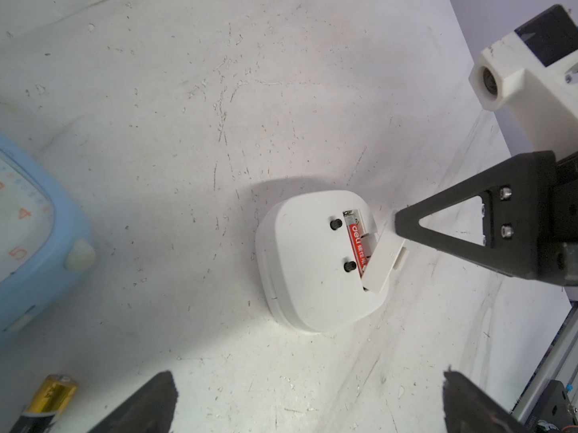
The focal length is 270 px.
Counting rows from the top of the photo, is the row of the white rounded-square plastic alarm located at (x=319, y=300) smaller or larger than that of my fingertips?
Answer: Smaller.
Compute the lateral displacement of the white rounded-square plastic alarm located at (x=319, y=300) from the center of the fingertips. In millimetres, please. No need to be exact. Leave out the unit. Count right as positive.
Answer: 5
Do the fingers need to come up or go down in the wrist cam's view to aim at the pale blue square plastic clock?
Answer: up
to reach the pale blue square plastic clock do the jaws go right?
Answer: No.
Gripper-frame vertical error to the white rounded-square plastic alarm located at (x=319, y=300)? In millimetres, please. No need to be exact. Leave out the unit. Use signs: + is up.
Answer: -25
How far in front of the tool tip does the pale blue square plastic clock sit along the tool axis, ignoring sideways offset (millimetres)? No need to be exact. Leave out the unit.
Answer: 39
